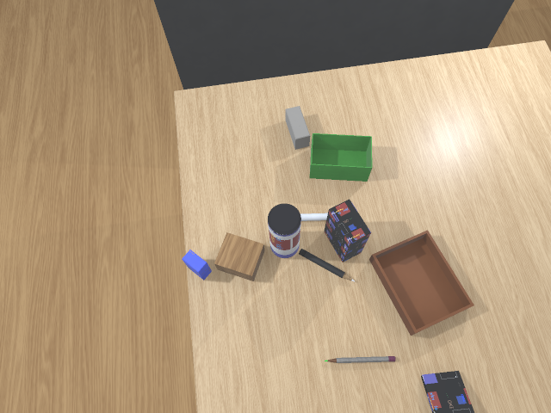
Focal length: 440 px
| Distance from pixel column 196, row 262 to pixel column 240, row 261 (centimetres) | 7.5 |
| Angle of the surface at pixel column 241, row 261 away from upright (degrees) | 90 |
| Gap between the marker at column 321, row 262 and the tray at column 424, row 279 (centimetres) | 4.3 |
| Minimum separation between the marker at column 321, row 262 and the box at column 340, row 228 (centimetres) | 1.5 |
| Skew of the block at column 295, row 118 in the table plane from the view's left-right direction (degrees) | 75 |
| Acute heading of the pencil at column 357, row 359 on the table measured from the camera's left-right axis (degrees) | 1 |
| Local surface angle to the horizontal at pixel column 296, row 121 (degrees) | 0 |
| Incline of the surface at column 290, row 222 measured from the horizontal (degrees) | 0 |
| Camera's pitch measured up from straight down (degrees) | 24 |
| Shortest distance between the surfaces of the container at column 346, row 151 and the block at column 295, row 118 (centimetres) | 0.5 |
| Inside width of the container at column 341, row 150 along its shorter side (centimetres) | 6.5 |
